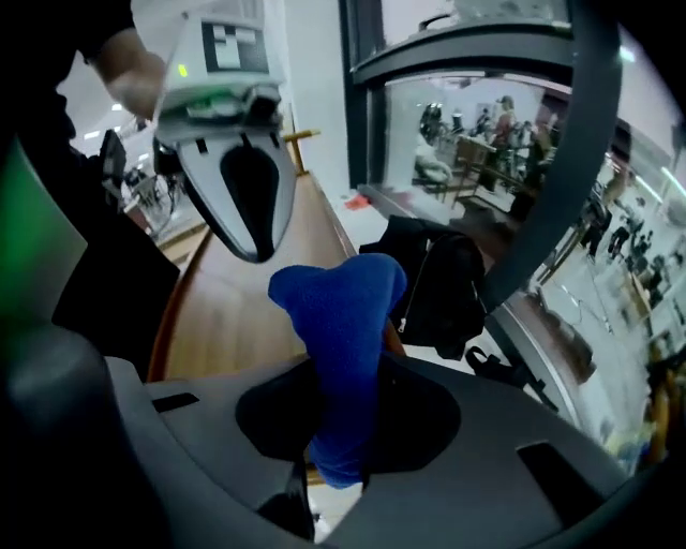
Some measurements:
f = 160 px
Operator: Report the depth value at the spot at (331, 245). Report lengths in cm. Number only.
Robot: 22.7
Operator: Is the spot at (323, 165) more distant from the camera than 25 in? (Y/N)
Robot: Y
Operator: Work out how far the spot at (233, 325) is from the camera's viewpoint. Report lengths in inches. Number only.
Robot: 6.3
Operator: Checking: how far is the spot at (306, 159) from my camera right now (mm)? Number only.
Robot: 747
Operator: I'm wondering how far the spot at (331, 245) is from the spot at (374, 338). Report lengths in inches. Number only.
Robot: 6.6
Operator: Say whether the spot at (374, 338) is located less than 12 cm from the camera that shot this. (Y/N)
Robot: Y
